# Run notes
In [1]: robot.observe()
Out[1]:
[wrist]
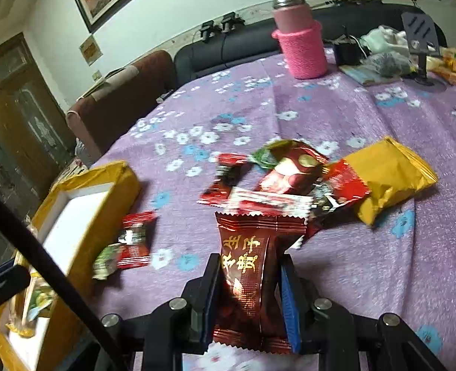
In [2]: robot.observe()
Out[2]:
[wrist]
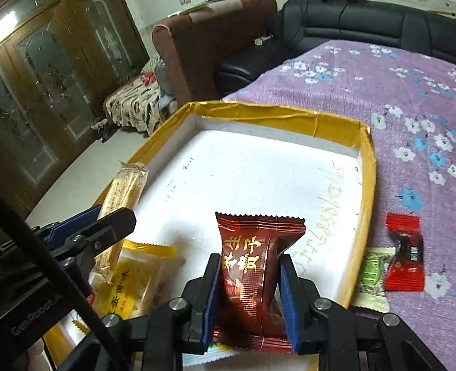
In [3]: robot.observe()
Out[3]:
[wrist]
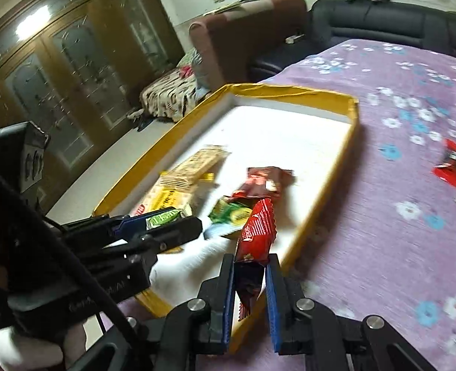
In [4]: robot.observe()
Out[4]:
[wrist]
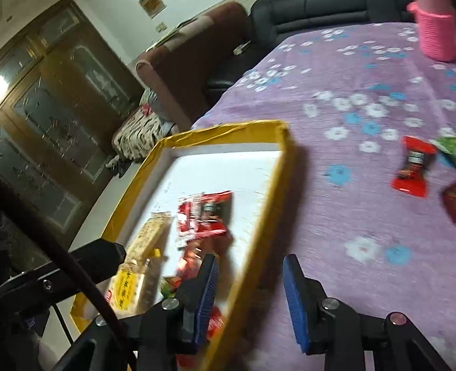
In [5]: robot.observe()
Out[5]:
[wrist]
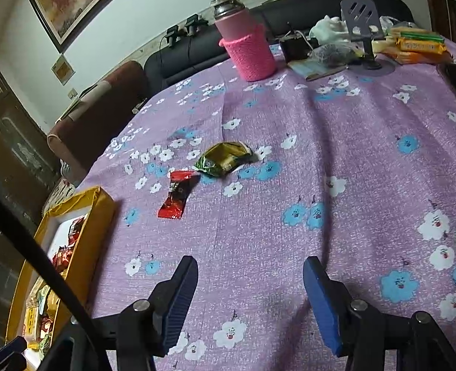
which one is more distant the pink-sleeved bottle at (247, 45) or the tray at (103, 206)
The pink-sleeved bottle

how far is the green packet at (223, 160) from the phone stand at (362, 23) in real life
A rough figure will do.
12 inches

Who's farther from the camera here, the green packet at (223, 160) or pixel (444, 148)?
The green packet at (223, 160)

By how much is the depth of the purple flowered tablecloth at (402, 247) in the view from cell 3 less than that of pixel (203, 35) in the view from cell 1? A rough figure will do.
47 inches

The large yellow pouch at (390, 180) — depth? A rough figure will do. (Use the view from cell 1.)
5 inches

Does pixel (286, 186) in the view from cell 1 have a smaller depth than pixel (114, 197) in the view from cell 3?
Yes

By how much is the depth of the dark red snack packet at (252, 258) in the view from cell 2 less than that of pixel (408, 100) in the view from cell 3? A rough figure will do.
5 inches

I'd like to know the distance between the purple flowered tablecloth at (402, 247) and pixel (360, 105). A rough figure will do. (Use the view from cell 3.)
9 inches

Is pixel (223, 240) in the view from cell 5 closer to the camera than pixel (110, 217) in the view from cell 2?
No

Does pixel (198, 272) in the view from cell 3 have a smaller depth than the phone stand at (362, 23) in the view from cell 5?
Yes

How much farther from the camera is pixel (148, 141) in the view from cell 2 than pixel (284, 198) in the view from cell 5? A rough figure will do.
2 inches

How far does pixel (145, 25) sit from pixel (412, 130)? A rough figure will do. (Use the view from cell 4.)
108 inches

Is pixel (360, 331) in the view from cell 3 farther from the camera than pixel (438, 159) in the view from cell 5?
No

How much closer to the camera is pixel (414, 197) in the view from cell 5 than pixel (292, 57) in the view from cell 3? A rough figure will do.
41 inches

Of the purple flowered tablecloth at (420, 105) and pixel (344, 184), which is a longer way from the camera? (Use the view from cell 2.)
The purple flowered tablecloth at (420, 105)

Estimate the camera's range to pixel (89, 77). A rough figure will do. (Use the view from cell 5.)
70 inches

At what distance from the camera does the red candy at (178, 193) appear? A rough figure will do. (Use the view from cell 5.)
10 inches

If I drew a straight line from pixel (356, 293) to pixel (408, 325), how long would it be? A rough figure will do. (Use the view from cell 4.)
4 inches

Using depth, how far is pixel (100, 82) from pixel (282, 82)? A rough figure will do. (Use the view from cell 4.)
116 inches

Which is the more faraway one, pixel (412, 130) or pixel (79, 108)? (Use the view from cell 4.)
Pixel (79, 108)

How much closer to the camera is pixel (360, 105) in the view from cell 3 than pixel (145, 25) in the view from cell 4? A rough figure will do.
67 inches

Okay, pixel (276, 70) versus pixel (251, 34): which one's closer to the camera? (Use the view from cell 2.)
Pixel (276, 70)

